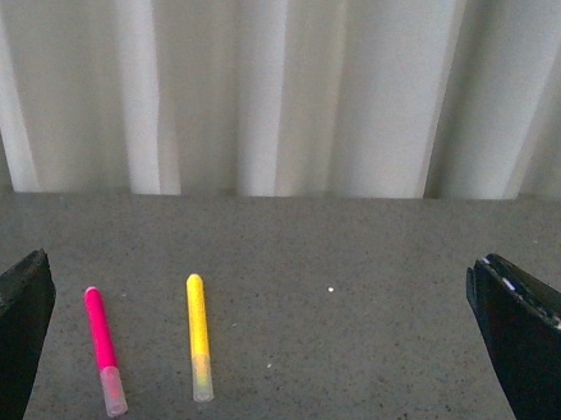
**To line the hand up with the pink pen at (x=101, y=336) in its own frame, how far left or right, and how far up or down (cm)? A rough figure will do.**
left by 10, then down by 28

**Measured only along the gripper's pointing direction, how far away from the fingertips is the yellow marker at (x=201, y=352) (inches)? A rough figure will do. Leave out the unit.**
8

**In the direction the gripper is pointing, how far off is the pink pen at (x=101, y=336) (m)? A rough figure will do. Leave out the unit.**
0.22

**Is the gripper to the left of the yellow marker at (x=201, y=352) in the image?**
No

